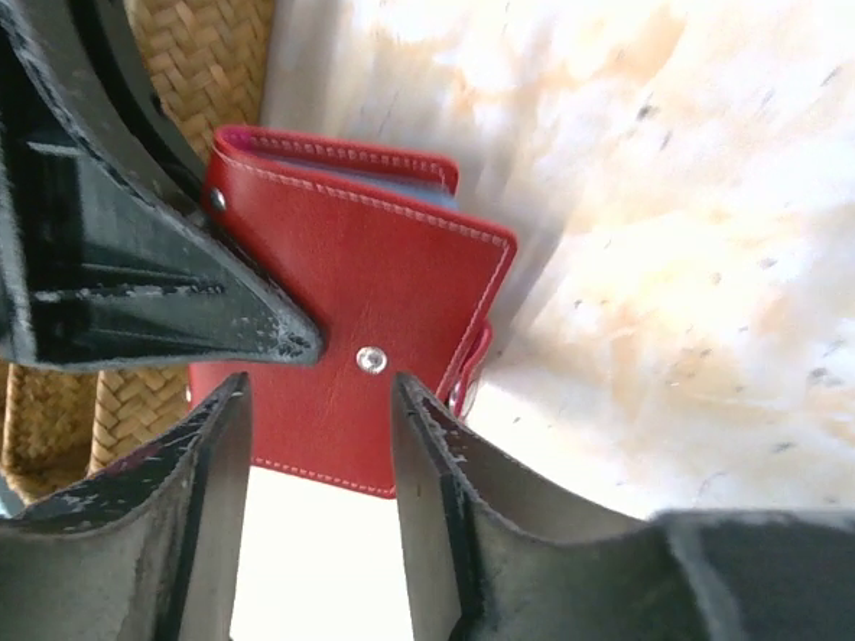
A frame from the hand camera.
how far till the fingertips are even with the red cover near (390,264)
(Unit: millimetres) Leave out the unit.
35
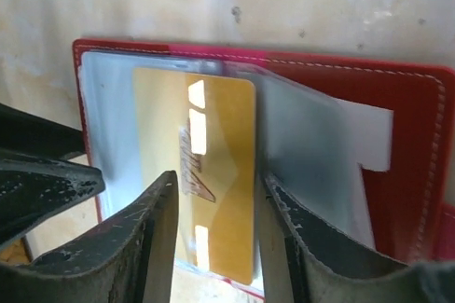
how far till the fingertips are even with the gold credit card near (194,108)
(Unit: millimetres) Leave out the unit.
23
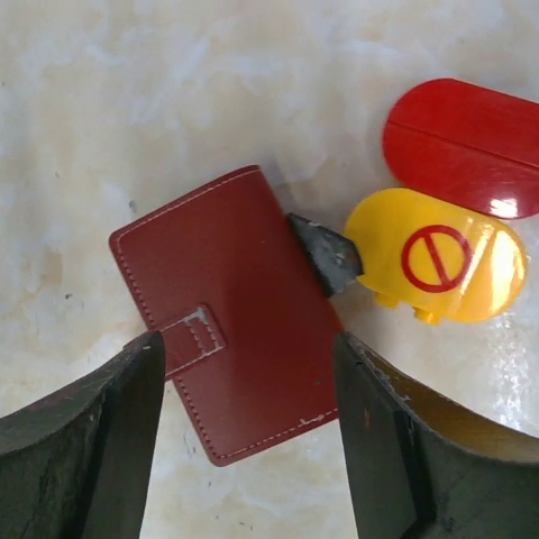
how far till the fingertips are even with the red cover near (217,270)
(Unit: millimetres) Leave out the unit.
44
